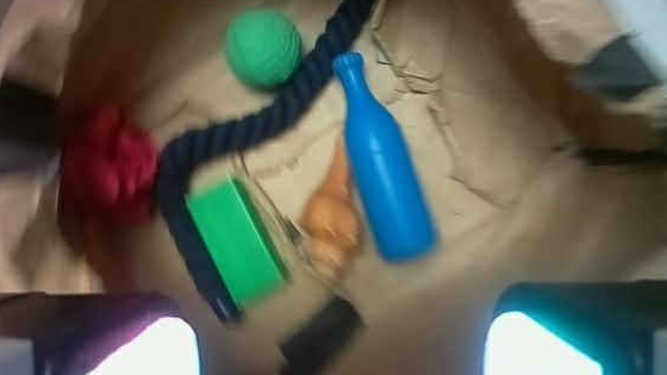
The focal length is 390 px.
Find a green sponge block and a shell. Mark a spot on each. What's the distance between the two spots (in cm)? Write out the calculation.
Green sponge block: at (238, 243), depth ≈ 20.4 cm
Shell: at (334, 213), depth ≈ 20.1 cm
Offset in the image plane ≈ 5.2 cm
Depth offset = 20.4 - 20.1 = 0.3 cm
Distance = sqrt(offset in the image plane^2 + depth offset^2) = sqrt(5.2^2 + 0.3^2) = 5.2 cm
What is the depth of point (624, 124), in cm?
14.5
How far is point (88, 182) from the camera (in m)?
0.17
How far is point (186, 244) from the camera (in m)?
0.21
